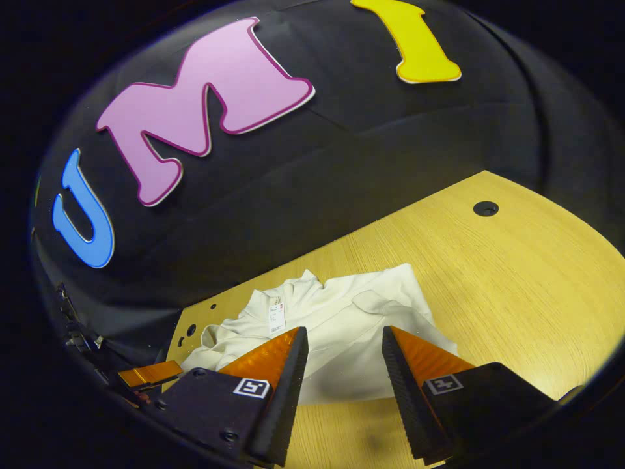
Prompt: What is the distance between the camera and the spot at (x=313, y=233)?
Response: approx. 0.446 m

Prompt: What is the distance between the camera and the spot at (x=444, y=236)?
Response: approx. 0.317 m

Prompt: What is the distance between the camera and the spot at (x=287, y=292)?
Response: approx. 0.386 m

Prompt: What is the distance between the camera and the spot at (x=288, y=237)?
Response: approx. 0.440 m

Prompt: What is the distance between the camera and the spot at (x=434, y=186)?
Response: approx. 0.411 m

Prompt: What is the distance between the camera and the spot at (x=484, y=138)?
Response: approx. 0.325 m

